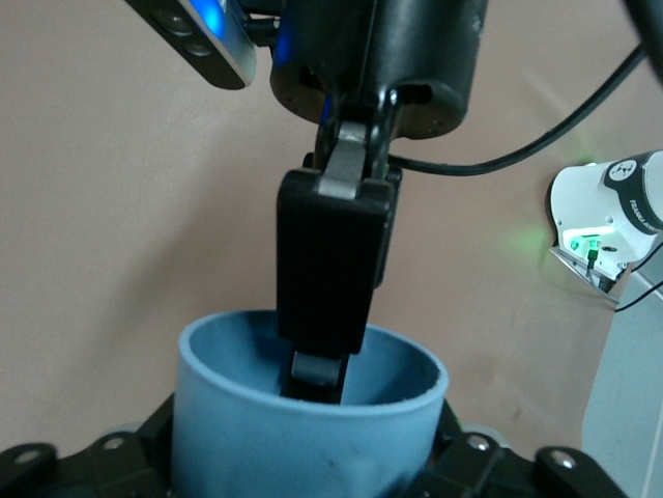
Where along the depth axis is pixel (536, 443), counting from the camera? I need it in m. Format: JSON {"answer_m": 0.636}
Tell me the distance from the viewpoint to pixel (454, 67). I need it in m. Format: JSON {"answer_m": 0.130}
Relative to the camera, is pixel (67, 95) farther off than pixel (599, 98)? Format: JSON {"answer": true}
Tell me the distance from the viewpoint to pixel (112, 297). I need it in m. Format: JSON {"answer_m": 0.413}
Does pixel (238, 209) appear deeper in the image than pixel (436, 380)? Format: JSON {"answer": true}
